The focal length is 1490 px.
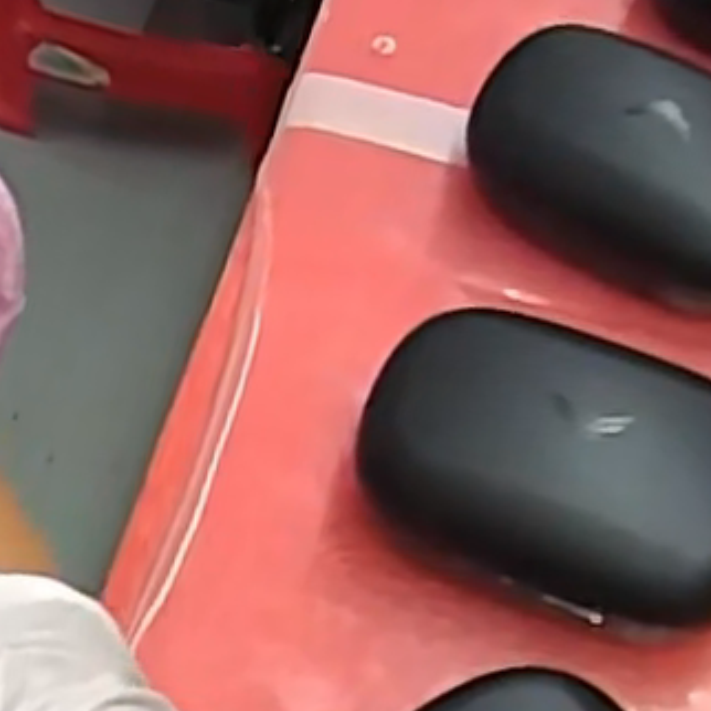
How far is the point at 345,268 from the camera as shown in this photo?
0.360m

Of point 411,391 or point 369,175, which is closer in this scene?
point 411,391

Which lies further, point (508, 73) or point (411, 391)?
point (508, 73)

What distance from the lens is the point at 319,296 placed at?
0.355 metres

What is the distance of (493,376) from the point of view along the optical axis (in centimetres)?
30.2

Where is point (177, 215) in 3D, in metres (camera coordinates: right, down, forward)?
(-0.170, -0.135, 1.448)

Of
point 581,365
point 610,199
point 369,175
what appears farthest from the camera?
point 369,175

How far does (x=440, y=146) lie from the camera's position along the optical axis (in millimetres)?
383

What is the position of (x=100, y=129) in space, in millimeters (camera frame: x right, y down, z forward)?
(-239, -214, 1422)

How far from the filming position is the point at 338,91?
39.4cm

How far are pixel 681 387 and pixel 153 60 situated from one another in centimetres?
109.8

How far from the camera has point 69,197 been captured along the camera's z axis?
1.461 metres

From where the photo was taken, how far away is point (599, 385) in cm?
29.7

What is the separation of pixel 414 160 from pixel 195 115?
40.56 inches

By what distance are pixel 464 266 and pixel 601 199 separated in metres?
0.040

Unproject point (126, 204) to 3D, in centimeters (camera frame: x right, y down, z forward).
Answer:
(-22.0, -14.6, 145.6)

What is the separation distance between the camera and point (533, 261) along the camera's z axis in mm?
358

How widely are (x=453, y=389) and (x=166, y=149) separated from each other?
1153mm

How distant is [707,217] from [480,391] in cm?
7.1

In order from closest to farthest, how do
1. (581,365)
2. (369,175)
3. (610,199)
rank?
1. (581,365)
2. (610,199)
3. (369,175)

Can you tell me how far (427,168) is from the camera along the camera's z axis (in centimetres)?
37.7

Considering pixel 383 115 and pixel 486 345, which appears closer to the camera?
pixel 486 345

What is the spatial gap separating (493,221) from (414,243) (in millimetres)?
20
